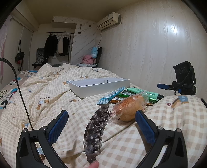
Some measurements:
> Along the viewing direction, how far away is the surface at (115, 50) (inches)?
approx. 52.1 inches
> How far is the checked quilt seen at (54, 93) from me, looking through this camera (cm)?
approx. 35.2 centimeters
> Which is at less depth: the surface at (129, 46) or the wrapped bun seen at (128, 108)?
the wrapped bun seen at (128, 108)
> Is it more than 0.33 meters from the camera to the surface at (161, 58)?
yes
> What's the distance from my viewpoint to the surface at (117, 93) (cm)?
approx. 24.3 centimeters
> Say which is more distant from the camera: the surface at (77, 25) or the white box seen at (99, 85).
the surface at (77, 25)
